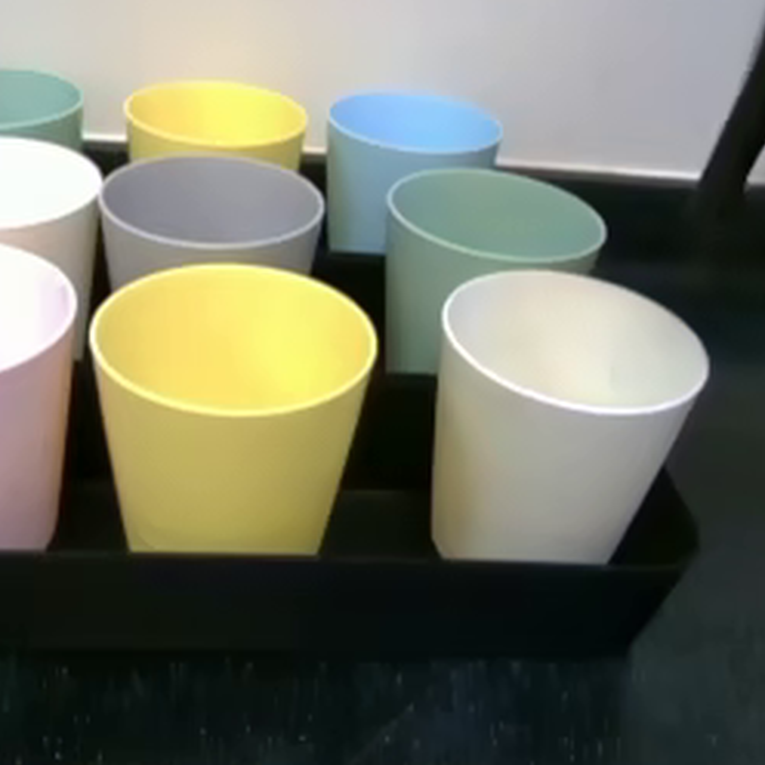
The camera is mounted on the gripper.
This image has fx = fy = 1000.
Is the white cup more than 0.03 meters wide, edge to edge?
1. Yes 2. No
1.

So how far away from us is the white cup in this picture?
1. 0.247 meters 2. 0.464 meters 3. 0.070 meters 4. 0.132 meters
1.

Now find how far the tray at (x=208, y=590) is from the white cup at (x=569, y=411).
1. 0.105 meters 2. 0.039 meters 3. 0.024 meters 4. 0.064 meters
1.

